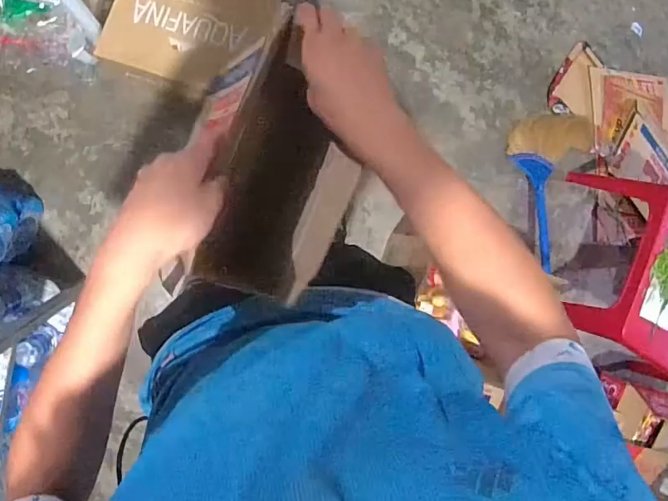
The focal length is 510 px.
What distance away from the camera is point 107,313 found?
0.332m

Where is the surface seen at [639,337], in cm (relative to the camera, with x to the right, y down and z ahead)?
(82.0, 23.8, 116.1)

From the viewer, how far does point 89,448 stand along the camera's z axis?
0.346 meters

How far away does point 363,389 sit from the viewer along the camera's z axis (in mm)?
353

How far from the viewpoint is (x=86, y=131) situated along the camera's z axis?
1.263m

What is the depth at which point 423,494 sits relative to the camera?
8.93 inches

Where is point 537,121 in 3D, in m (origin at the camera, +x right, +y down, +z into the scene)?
(0.666, -0.386, 1.506)

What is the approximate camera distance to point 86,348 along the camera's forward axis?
32.8 cm

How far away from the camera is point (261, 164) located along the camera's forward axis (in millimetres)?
723

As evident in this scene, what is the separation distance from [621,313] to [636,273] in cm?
10.9

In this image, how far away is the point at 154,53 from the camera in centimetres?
100.5

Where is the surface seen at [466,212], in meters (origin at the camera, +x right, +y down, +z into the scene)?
(0.107, -0.028, 0.398)

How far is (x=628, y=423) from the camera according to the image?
1.456 m
